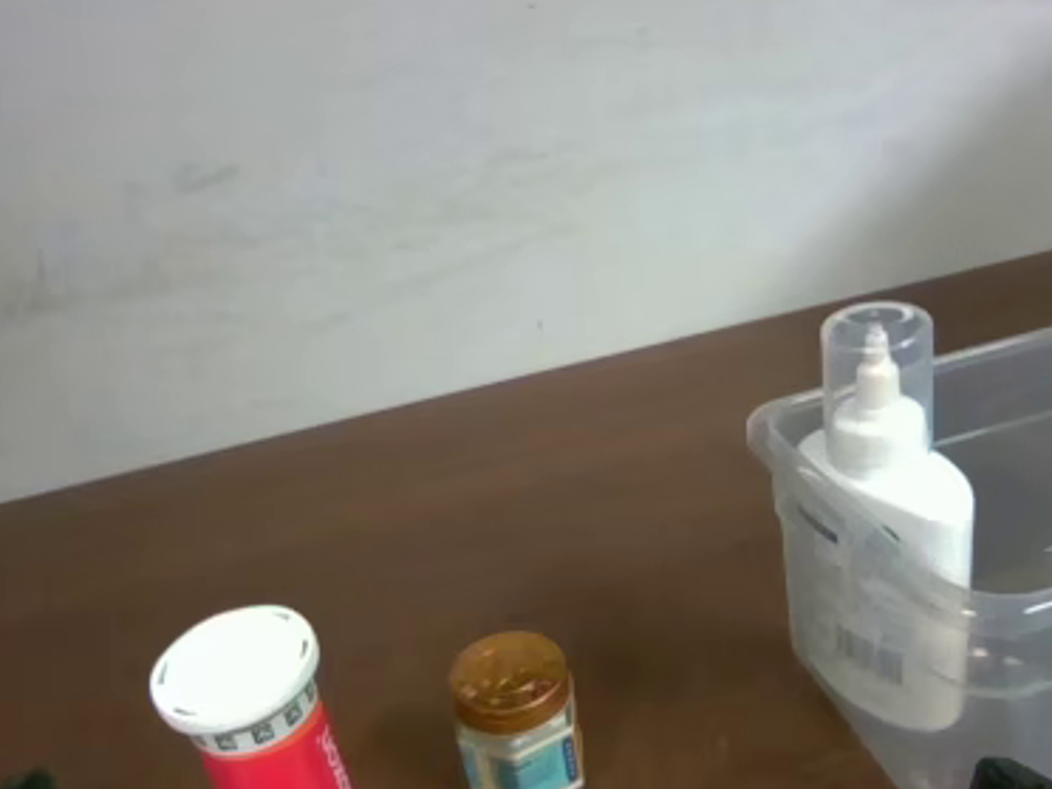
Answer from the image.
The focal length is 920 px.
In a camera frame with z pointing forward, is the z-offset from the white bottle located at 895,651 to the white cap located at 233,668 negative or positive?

negative

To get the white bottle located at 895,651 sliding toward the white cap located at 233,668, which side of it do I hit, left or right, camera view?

right

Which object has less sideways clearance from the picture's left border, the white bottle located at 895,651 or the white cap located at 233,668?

the white cap

